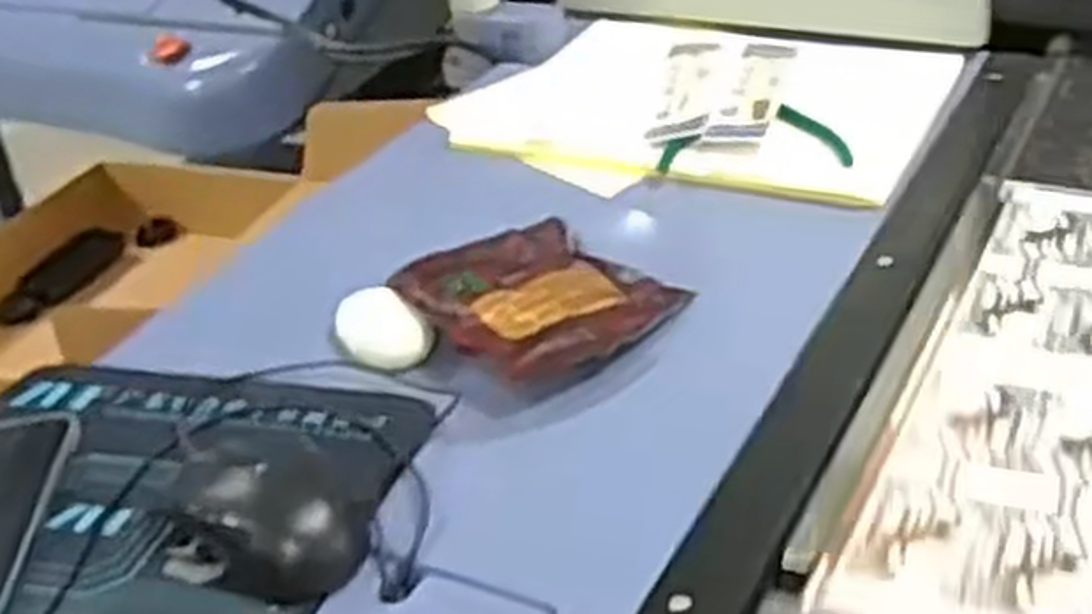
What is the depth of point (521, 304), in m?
0.737
